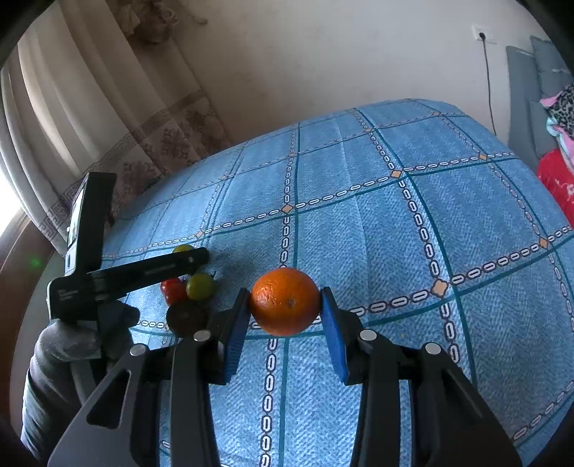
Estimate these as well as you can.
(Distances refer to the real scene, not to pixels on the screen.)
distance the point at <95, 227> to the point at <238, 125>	106.8 cm
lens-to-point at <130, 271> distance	12.8 cm
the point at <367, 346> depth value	7.1 cm
